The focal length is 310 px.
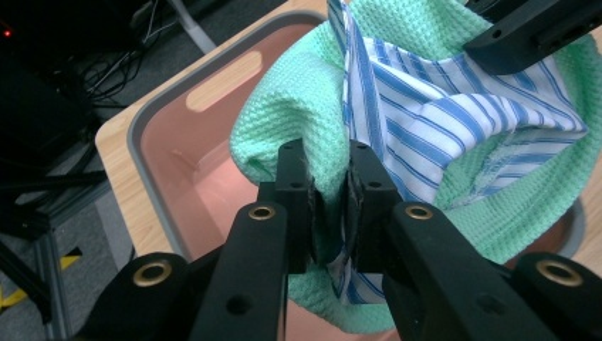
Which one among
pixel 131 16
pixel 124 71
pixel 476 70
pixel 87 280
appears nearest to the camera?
pixel 476 70

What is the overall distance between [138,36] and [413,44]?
77.08 inches

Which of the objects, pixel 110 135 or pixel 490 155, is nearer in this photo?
pixel 490 155

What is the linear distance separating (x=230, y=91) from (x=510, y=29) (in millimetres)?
244

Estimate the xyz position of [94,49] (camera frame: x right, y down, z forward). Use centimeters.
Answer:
(-106.4, -62.6, 157.2)

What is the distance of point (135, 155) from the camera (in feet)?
0.775

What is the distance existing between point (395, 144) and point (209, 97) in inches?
8.80

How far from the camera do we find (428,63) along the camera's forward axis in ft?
0.410

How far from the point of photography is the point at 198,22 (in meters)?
1.685

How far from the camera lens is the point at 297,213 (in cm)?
8.0

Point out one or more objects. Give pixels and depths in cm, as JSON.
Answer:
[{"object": "green waffle cloth", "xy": [297, 107], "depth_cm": 9.4}, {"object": "striped cloth", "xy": [455, 121], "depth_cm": 11.3}]

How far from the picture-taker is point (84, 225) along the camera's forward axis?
1.108 metres

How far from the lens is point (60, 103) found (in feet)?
4.067

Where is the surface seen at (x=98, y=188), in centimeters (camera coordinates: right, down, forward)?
(-77.7, 6.7, 117.5)

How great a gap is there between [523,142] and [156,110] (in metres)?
0.262

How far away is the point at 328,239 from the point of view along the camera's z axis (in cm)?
9.8

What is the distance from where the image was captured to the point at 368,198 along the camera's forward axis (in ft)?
0.255

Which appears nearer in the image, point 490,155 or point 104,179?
point 490,155
